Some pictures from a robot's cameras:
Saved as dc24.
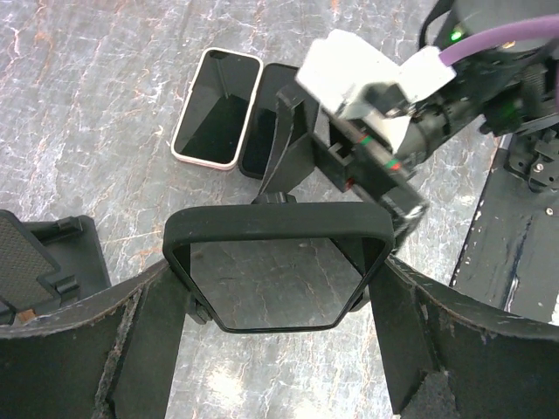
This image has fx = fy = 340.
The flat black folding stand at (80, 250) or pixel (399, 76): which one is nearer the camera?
Pixel (399, 76)
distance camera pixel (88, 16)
42.9 cm
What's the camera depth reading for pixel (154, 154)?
38.7 cm
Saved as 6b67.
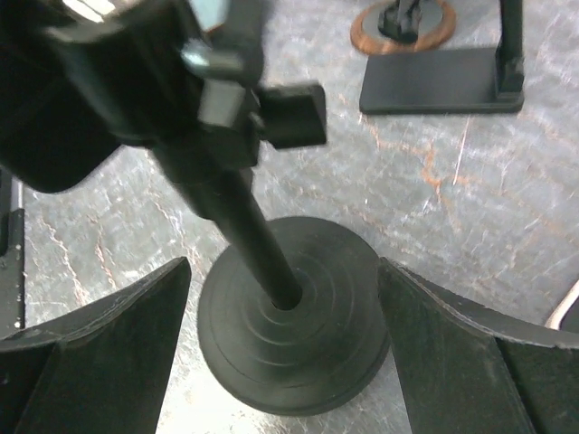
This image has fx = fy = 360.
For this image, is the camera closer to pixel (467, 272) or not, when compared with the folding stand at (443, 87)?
Yes
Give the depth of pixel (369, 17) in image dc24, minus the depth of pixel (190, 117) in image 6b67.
39.3 cm
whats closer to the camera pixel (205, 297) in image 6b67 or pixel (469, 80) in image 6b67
Pixel (205, 297) in image 6b67
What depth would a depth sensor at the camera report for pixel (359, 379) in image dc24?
34.2 cm
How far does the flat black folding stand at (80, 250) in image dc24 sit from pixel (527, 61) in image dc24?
40.0 cm
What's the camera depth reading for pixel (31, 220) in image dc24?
35.7 cm
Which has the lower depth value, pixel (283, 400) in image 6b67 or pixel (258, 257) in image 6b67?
Pixel (258, 257) in image 6b67
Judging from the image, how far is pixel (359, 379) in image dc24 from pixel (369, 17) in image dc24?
45.3 cm
